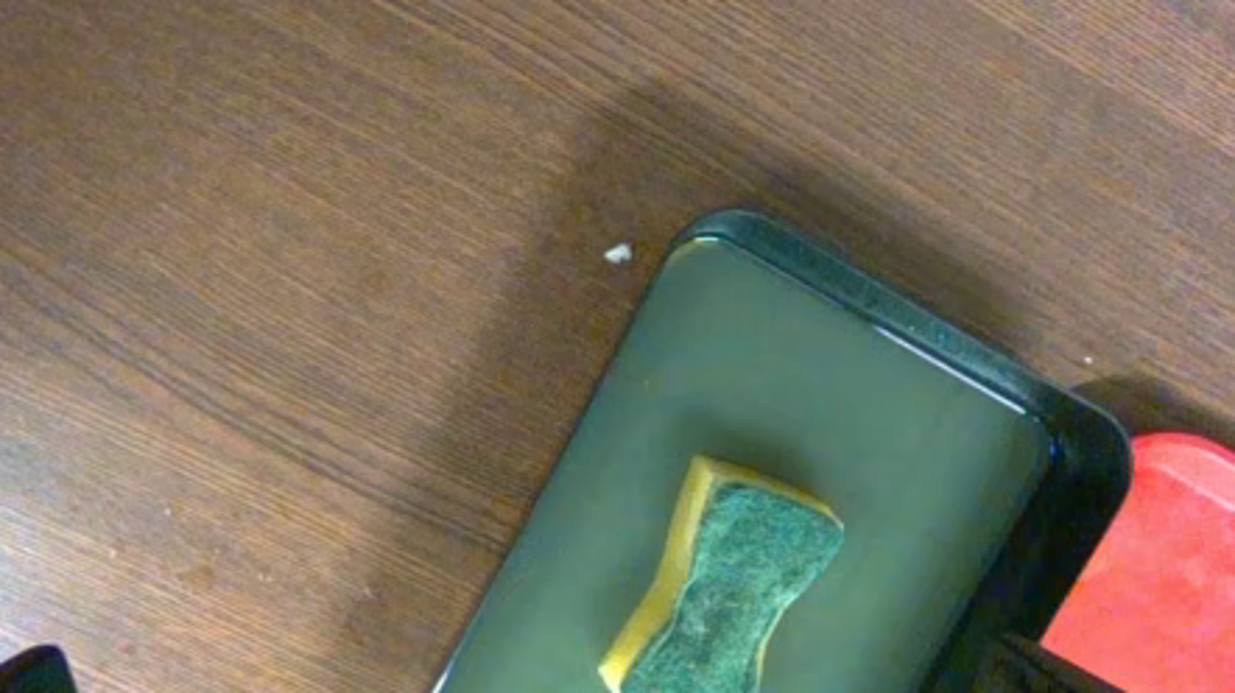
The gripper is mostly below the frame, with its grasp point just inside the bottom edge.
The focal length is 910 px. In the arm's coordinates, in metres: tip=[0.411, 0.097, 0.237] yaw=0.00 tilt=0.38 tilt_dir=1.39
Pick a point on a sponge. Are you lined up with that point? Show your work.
Sponge: at (725, 599)
Going straight down, the gripper lands at: (484, 407)
Error right in the picture ≈ 0.086 m
Error up in the picture ≈ -0.066 m
Picture right, in the arm's axes = (cos(yaw), sin(yaw)) = (cos(0.00), sin(0.00)) = (1.000, 0.000)
Picture up, in the arm's axes = (-sin(yaw), cos(yaw)) = (0.000, 1.000)
Move = error right × picture right + error up × picture up = 0.086 × (1.000, 0.000) + (-0.066) × (0.000, 1.000) = (0.086, -0.066) m
New position = tip + move = (0.411, 0.097) + (0.086, -0.066) = (0.497, 0.031) m
Length of the move = √(0.086² + (-0.066)²) = 0.108 m
Lined up (within 0.02 m)? 0.108 ≥ 0.02, so no
